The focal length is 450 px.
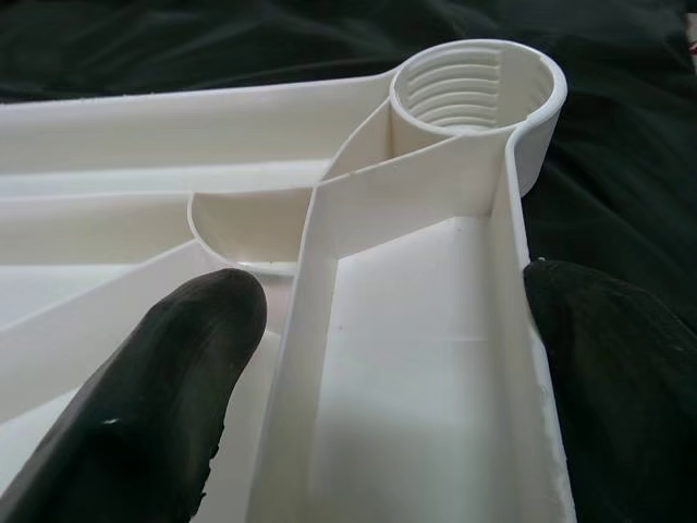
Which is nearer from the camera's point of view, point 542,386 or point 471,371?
point 542,386

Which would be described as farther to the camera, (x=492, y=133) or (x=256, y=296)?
(x=492, y=133)

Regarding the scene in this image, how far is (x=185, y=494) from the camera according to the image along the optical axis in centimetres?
6.5

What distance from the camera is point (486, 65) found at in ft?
0.554

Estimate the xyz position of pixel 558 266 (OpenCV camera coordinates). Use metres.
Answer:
(0.041, 0.001, 0.087)

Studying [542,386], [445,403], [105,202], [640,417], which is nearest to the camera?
[640,417]

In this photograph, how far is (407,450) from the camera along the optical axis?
0.114 metres

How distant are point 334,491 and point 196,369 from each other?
2.40 inches

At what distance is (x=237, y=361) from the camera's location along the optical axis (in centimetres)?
8.8

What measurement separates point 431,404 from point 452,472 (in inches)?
0.70

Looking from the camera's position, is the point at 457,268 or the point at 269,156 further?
the point at 269,156

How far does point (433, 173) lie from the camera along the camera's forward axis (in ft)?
0.464

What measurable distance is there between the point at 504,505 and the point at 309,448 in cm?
4.9

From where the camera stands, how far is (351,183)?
14.3cm

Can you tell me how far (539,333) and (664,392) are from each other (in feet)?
0.105

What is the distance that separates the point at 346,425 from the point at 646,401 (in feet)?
0.254

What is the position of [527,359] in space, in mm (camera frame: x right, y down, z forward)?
(37, 21, 94)

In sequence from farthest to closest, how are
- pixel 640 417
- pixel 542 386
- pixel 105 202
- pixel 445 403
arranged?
1. pixel 105 202
2. pixel 445 403
3. pixel 542 386
4. pixel 640 417

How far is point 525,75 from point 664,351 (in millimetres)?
132

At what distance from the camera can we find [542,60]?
161mm

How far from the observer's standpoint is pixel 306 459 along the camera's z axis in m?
0.111

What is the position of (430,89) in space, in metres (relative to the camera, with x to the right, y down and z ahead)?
(0.030, -0.068, 0.174)

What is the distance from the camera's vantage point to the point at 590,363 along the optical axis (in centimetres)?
7.1
